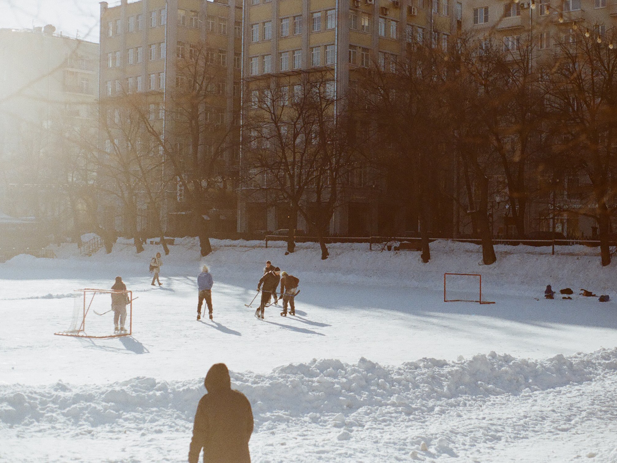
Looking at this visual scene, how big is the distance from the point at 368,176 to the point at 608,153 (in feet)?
107

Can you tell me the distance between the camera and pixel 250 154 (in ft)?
165

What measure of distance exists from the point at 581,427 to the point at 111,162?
205 ft

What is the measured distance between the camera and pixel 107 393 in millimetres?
11017

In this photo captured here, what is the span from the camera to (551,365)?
46.7 ft

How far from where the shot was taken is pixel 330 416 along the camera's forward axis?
10874 millimetres

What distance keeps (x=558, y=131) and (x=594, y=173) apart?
2426 mm

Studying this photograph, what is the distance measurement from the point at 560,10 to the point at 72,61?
4.40 metres

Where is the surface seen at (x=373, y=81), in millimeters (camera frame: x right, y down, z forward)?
(3753, -8692, 42833)

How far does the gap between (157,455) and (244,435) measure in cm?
355

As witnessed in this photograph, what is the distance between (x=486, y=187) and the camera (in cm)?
3857

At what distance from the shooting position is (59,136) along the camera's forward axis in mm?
10487

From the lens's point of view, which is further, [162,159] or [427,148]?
[162,159]

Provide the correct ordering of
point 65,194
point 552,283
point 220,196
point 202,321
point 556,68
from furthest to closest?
point 220,196
point 65,194
point 552,283
point 202,321
point 556,68

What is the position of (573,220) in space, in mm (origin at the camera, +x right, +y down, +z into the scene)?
(20341, -866, 56941)

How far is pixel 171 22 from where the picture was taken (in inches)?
2979

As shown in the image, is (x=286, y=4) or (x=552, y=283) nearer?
(x=552, y=283)

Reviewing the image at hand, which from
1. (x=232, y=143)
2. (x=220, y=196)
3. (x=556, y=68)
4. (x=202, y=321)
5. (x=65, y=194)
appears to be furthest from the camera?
(x=220, y=196)

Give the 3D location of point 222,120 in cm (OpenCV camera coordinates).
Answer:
(-883, -1144, 7646)

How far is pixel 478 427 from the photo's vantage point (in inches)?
412

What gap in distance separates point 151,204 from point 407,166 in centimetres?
2397

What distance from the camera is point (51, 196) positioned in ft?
199

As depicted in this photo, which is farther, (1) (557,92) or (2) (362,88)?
(2) (362,88)
